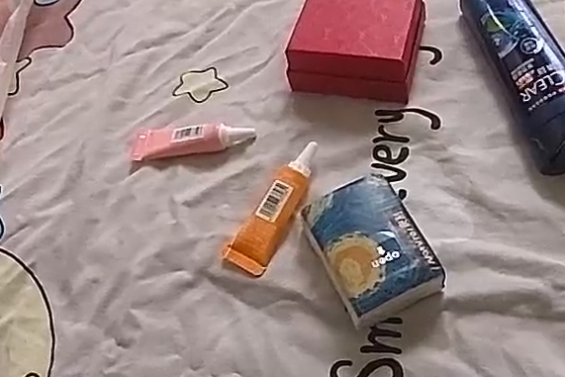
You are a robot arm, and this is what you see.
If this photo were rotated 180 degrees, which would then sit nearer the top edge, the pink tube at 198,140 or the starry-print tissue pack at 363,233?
the starry-print tissue pack
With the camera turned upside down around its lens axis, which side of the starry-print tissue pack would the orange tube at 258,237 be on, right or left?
right
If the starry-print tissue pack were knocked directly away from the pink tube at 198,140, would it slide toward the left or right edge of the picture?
right
